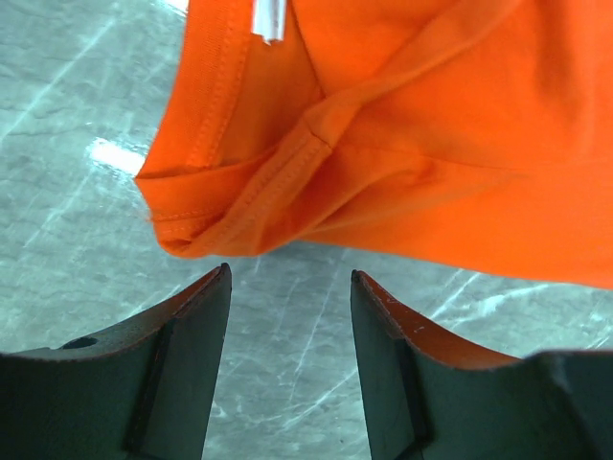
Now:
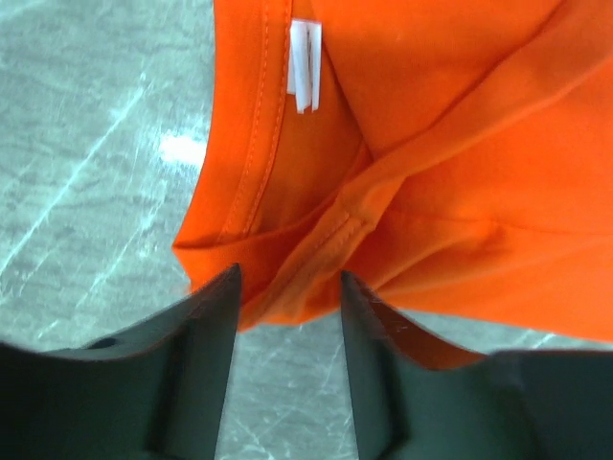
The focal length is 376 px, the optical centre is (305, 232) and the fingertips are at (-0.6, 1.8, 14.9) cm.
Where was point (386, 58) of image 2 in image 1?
[339, 7]
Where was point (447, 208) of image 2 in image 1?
[388, 141]
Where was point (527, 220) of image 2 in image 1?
[453, 154]
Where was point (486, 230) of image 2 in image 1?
[421, 162]
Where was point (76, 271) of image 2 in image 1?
[28, 205]
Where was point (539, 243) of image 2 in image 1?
[461, 175]
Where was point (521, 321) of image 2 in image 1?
[445, 258]
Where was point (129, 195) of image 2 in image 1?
[93, 126]
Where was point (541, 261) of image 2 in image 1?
[464, 194]
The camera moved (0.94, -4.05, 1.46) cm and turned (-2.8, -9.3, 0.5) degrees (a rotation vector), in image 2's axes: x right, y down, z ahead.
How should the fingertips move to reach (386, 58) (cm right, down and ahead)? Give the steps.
Same point in image 1: (339, 7)
Lens distortion: small
Corrected for the turn = (339, 7) rotated by (2.8, 9.3, -0.5) degrees = (402, -26)
Disparity in y = -26 - 58 = -84 px
Pixels from centre = -26 - 232 = -258 px
Depth = (focal length · move down - pixels from centre · move ahead) / disparity = (376 · (-4.05) - (-258) · 1.46) / (-84) = (-1522.8 - (-376.68)) / (-84) = -1146.12 / (-84) = 13.6 cm
Right of the camera = (x - centre x) · depth / focal length = (386 - 305) · 13.6 / 376 = 2.9 cm
Down from the camera = (y - centre y) · depth / focal length = (58 - 232) · 13.6 / 376 = -6.3 cm
From the fingertips = (right, down, depth) - fingertips = (2.9, -6.3, 13.6) - (-0.6, 1.8, 14.9) = (3.5, -8.1, -1.3) cm
Between the fingers? no
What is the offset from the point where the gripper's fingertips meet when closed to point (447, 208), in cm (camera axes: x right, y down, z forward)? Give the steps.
Same point in image 1: (388, 141)
Lens distortion: small
Corrected for the turn = (388, 141) rotated by (2.8, 9.3, -0.5) degrees = (456, 115)
Disparity in y = 115 - 208 = -93 px
Pixels from centre = 115 - 232 = -117 px
Depth = (focal length · move down - pixels from centre · move ahead) / disparity = (376 · (-4.05) - (-117) · 1.46) / (-93) = (-1522.8 - (-170.82)) / (-93) = -1351.98 / (-93) = 14.5 cm
Right of the camera = (x - centre x) · depth / focal length = (447 - 305) · 14.5 / 376 = 5.5 cm
Down from the camera = (y - centre y) · depth / focal length = (208 - 232) · 14.5 / 376 = -0.9 cm
From the fingertips = (right, down, depth) - fingertips = (5.5, -0.9, 14.5) - (-0.6, 1.8, 14.9) = (6.1, -2.7, -0.4) cm
Between the fingers? no
